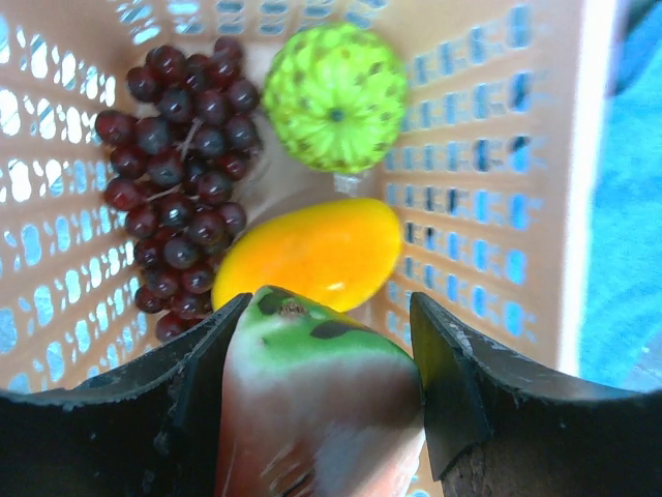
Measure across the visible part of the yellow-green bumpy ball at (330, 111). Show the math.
Actual size ≈ 7.4 cm
Edge pixels: (314, 168), (355, 25)
Size in pixels = √((355 - 314)² + (168 - 25)²) = 149 px
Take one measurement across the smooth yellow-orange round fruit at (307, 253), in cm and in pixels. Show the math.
Actual size ≈ 10.2 cm
Edge pixels: (226, 253), (399, 255)
Size in pixels = √((399 - 226)² + (255 - 253)²) = 173 px
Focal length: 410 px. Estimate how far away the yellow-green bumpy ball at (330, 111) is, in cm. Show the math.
Depth = focal length · actual size / size in pixels = 410 · 7.4 / 149 = 20.4 cm
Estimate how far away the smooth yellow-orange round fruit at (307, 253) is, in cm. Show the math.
Depth = focal length · actual size / size in pixels = 410 · 10.2 / 173 = 24.2 cm
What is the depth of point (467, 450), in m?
0.08
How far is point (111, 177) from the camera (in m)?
0.23
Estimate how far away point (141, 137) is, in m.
0.22
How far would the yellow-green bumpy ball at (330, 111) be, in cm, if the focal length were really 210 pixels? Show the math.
Depth = focal length · actual size / size in pixels = 210 · 7.4 / 149 = 10.4 cm
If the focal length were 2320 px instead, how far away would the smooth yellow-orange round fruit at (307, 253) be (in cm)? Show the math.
Depth = focal length · actual size / size in pixels = 2320 · 10.2 / 173 = 136.8 cm
